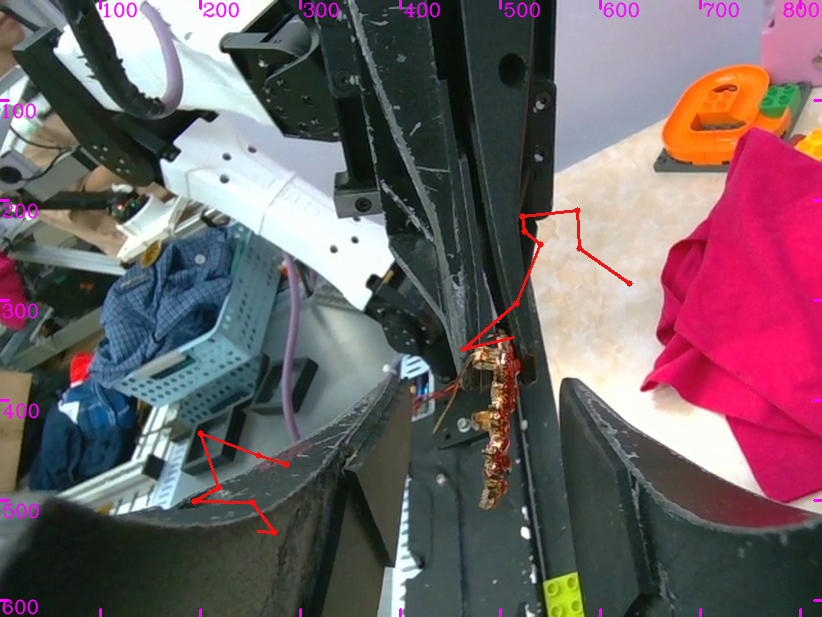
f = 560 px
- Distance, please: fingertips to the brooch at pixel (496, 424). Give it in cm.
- 2.1 centimetres.
